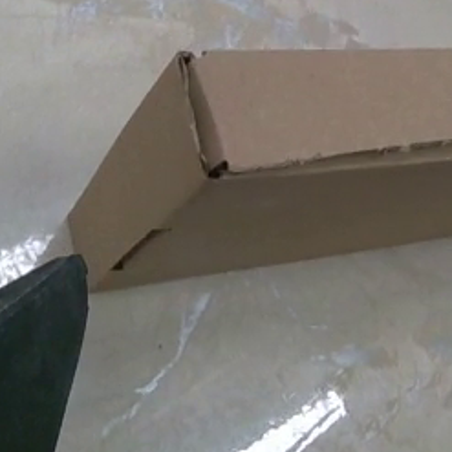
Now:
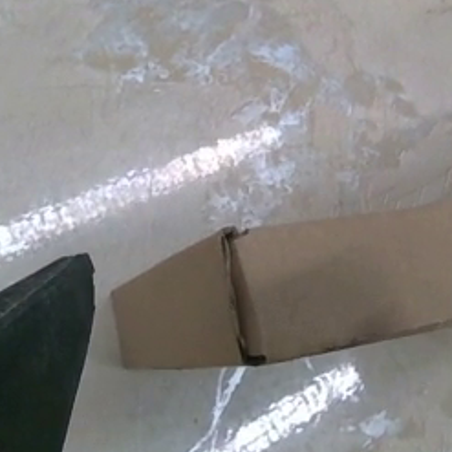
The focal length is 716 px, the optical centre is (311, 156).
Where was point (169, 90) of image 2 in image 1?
[122, 23]
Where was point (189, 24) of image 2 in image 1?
out of view
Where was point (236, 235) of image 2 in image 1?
[194, 58]
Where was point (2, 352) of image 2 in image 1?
on the gripper
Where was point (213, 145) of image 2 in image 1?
hidden
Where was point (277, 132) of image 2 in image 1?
hidden
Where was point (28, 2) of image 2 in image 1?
out of view
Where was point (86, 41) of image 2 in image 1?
out of view
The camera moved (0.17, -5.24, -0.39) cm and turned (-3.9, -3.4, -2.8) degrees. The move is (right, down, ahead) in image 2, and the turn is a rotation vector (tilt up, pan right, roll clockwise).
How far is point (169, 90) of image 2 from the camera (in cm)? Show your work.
In image 1: (122, 23)
Lens distortion: small
Corrected for the turn = (122, 23) rotated by (3.9, 3.4, 2.8) degrees = (172, -34)
Disparity in y = -34 − 90 = -124 px
Pixels from centre = -34 − 156 = -190 px
Depth = (focal length × move down − pixels from centre × move ahead) ÷ disparity = (716 × (-5.24) − (-190) × (-0.39)) ÷ (-124) = (-3751.84 − 74.1) ÷ (-124) = -3825.94 ÷ (-124) = 30.9 cm
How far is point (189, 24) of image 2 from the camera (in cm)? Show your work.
In image 1: out of view, so can't triangulate
Estimated depth ≈ 31.9 cm
